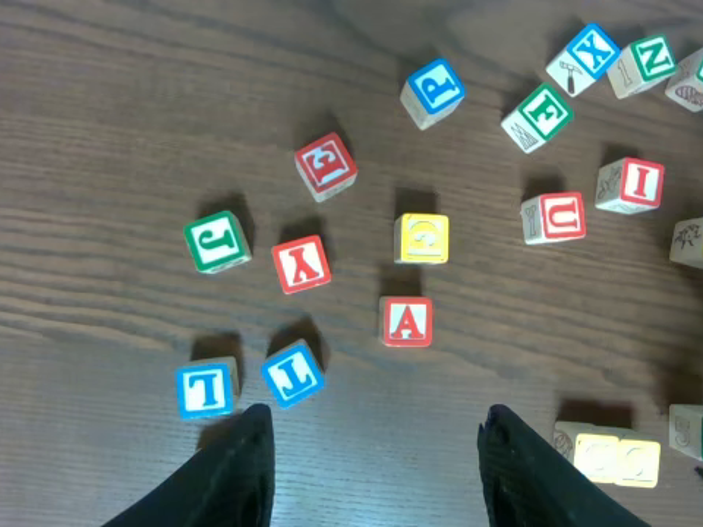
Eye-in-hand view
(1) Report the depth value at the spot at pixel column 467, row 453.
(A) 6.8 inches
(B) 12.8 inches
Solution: B
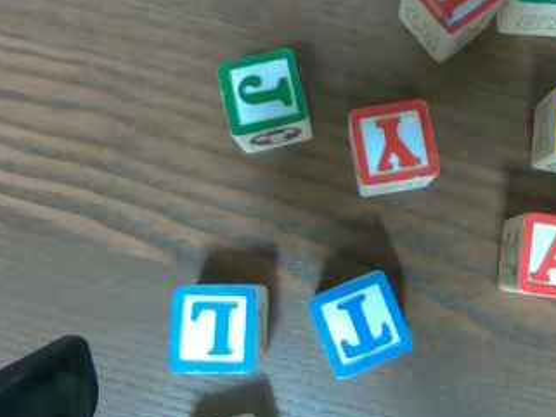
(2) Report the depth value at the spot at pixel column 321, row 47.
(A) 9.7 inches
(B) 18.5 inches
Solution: A
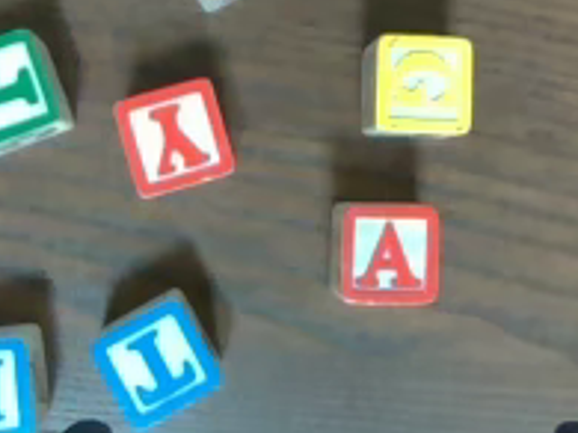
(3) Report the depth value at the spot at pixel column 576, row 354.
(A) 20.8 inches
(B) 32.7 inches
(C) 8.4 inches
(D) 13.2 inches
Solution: D
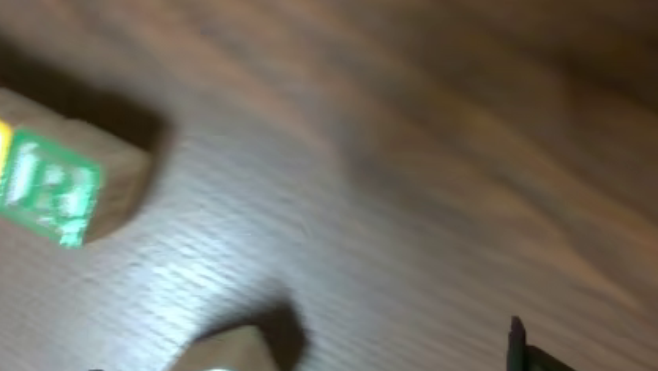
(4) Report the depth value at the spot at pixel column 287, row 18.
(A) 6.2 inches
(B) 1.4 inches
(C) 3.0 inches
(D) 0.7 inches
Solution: A
